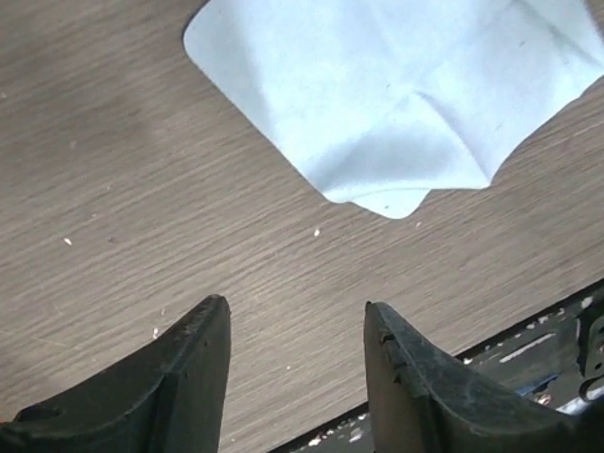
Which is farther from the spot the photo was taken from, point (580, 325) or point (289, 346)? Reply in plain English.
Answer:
It's point (580, 325).
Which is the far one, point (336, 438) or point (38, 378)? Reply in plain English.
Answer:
Point (336, 438) is the more distant one.
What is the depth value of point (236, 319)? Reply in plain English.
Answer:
24.2 cm.
